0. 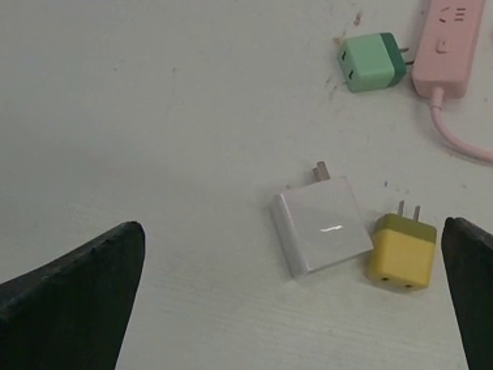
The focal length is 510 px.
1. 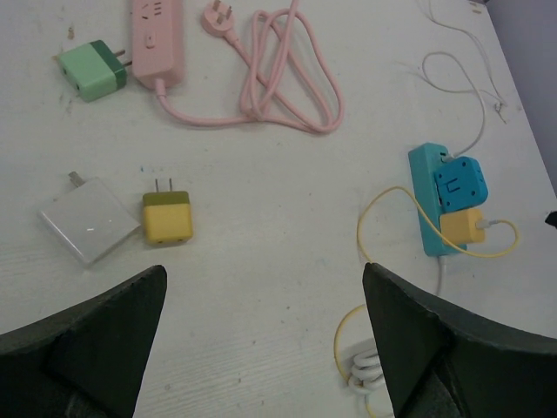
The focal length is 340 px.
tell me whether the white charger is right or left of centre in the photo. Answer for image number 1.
left

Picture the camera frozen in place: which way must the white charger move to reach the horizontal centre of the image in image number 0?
left

